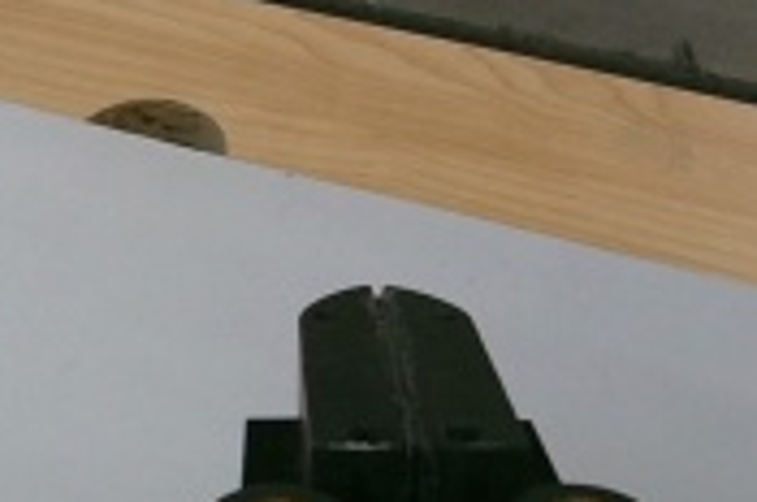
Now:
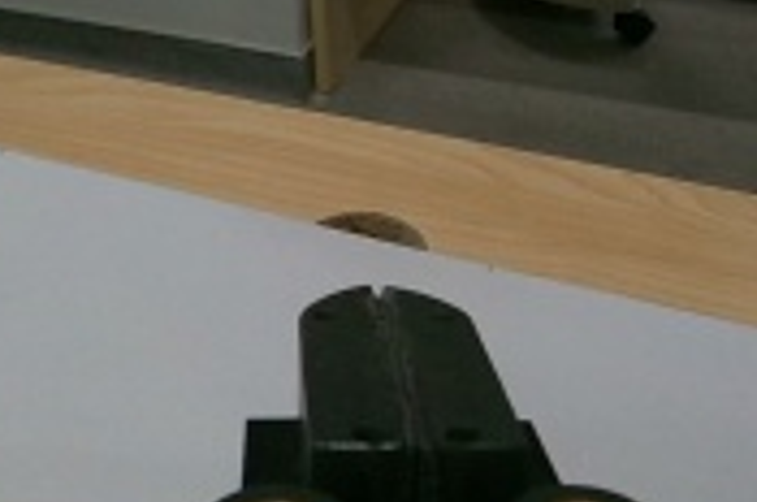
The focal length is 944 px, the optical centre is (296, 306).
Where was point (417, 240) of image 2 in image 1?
[214, 134]
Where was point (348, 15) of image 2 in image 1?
out of view
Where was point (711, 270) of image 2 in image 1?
[553, 168]
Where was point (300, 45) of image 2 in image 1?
out of view
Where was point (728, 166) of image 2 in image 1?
[604, 20]
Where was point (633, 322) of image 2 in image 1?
[453, 243]
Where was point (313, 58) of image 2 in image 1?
out of view
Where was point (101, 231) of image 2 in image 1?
out of view
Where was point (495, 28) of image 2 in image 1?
out of view
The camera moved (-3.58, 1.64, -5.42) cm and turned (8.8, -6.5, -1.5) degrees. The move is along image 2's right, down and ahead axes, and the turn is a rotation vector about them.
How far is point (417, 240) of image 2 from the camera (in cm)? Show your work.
Match in image 1: (214, 134)
Lens distortion: small
Without the rotation = (214, 134) rotated by (-8.8, 6.5, 1.5) degrees = (325, 281)
Shift in x = 325 - 417 = -92 px
Pixels from centre = 325 - 296 = 29 px
Depth = (focal length * move right - pixels from centre * move ahead) / shift = (944 * (-3.58) - 29 * (-5.42)) / (-92) = (-3379.52 - (-157.18)) / (-92) = -3222.34 / (-92) = 35.0 cm
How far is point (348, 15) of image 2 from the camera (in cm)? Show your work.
Match in image 1: out of view, so can't triangulate
Depth: about 159.3 cm
